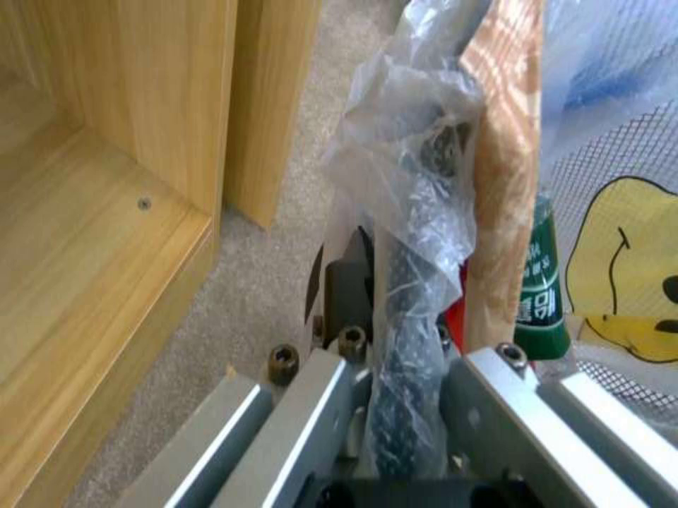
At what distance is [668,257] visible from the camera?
0.185 metres

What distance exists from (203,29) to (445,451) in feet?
1.040

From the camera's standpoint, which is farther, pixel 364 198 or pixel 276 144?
pixel 276 144

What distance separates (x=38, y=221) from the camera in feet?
1.166

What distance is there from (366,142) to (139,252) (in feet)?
1.143

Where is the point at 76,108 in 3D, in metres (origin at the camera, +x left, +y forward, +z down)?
(0.316, 0.413, -0.135)

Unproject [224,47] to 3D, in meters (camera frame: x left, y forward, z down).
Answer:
(0.099, 0.302, -0.138)

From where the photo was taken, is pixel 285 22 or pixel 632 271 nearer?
pixel 632 271

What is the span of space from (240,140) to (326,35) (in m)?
0.633

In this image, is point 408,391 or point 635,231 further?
point 635,231

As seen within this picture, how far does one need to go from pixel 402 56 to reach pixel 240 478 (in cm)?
10.2

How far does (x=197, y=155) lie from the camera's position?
37.9cm

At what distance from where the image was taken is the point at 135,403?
15.55 inches

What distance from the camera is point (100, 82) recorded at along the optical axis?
0.376 m

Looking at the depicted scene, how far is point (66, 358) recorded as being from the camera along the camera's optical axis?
0.311m

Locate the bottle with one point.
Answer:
(539, 283)

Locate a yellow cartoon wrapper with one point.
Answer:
(621, 267)

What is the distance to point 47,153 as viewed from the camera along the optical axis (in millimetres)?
391

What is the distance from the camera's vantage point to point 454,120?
0.100m
